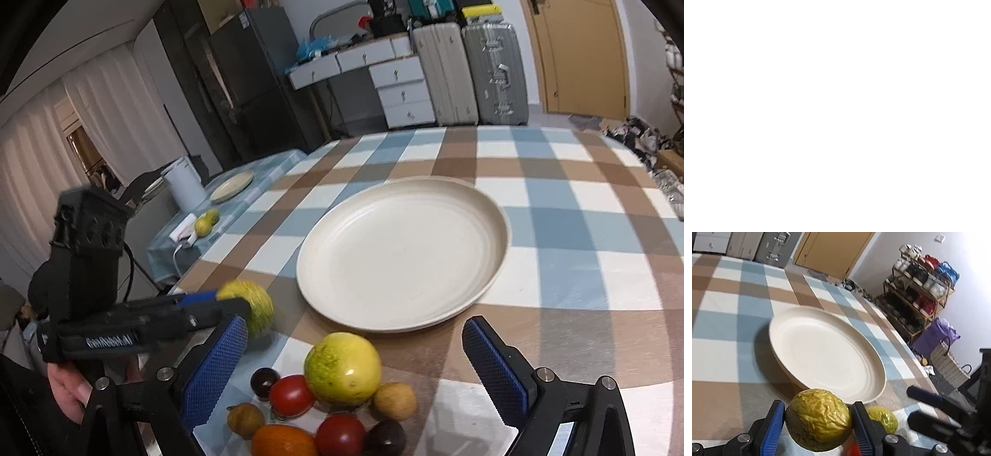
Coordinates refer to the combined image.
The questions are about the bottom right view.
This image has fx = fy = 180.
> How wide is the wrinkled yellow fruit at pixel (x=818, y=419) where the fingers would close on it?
1.8 inches
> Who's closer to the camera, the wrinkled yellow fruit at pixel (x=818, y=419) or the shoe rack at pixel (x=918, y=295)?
The wrinkled yellow fruit
